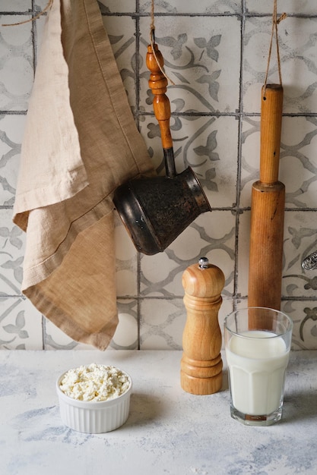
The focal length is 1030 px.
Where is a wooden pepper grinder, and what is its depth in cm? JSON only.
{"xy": [202, 328], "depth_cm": 126.9}
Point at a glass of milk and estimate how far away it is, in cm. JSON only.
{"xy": [256, 363], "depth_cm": 120.4}
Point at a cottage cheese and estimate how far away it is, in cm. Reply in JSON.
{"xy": [94, 382], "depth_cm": 122.5}
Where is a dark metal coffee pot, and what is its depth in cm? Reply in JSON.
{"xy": [160, 193], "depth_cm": 125.1}
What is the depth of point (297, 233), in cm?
133.4
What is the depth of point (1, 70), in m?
1.27
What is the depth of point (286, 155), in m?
1.30
